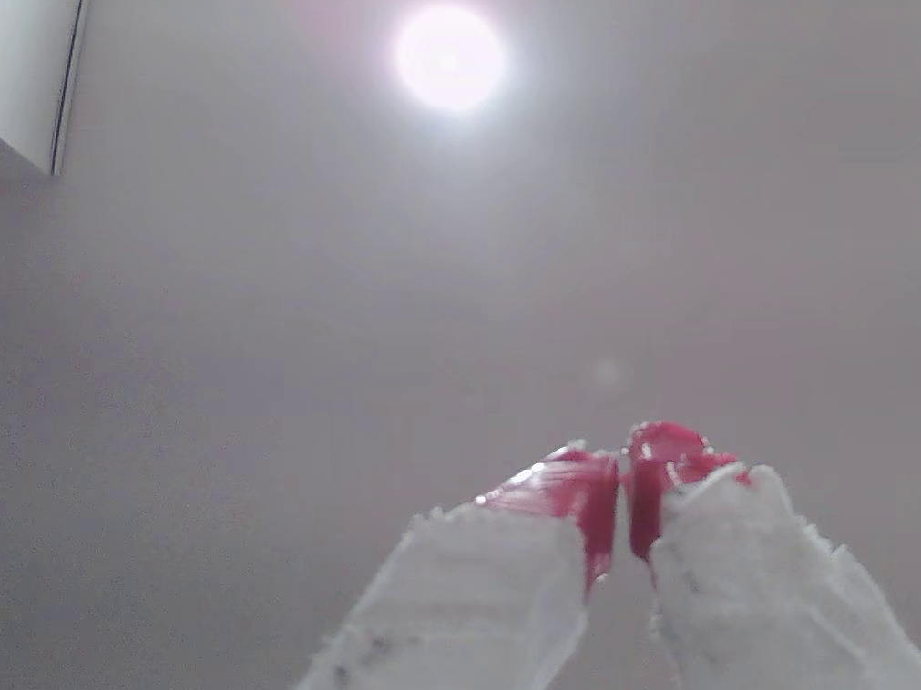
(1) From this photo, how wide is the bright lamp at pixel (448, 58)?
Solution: About 16.0 cm.
